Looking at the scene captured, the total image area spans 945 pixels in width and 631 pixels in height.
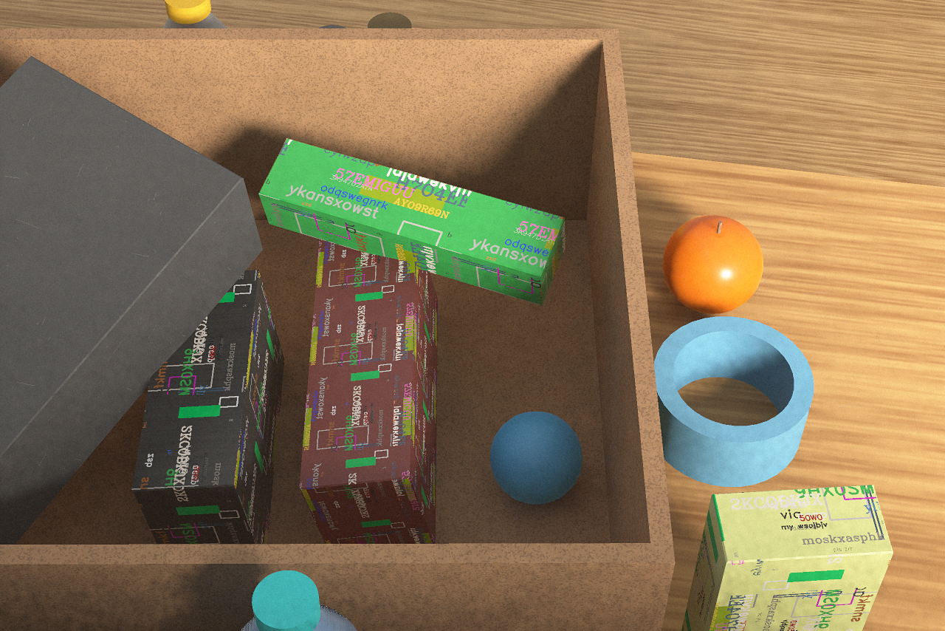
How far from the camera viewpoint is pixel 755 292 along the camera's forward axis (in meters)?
1.071

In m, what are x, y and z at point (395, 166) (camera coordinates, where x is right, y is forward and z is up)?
(-0.054, 1.069, 0.104)

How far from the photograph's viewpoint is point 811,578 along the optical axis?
2.459ft

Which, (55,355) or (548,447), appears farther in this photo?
(548,447)

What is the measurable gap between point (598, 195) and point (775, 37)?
1.745 metres

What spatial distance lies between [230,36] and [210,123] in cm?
7.6

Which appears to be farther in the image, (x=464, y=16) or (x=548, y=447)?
(x=464, y=16)

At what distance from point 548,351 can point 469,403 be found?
6.9 cm

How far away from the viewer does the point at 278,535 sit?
36.85 inches

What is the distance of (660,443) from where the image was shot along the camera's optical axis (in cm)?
77.7

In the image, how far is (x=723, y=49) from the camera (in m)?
2.632

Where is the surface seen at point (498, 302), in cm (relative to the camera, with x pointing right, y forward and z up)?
(1.8, 105.9, 0.9)

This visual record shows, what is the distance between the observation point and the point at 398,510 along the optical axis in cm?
88.6

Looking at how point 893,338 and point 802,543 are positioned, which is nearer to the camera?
point 802,543

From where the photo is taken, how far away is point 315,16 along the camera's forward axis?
268.3cm

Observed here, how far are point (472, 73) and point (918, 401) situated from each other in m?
0.365

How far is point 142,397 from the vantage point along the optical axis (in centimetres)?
100.4
